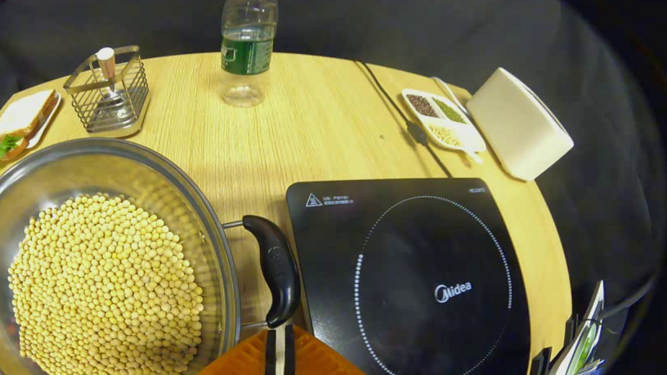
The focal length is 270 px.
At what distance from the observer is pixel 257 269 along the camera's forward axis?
0.199m

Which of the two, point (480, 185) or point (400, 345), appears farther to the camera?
point (480, 185)

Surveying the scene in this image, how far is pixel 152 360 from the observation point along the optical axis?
11.3cm

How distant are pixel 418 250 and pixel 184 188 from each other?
0.187 meters

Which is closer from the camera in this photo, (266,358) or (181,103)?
(266,358)

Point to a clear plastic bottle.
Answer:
[248, 35]

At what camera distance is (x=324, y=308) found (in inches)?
6.12

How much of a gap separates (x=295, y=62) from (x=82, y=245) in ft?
1.494

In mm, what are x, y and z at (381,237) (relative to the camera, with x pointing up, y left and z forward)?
(-43, -39, 200)

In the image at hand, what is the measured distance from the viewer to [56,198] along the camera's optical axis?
13.7 centimetres

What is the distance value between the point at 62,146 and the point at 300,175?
23.4cm

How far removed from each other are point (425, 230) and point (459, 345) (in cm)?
12.0

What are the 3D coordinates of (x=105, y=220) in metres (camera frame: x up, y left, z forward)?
(-0.027, 0.190, 0.157)

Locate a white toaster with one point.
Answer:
(518,125)

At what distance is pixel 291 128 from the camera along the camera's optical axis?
1.015 feet

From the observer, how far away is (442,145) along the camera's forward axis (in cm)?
37.8

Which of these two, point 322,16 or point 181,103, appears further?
point 322,16

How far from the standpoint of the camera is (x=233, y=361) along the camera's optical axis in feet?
0.274

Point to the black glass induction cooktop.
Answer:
[418, 288]

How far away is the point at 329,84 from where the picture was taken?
1.331 feet
